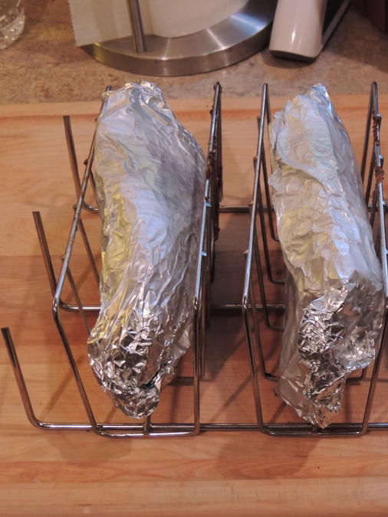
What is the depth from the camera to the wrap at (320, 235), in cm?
72.9
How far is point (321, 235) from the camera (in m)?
0.699
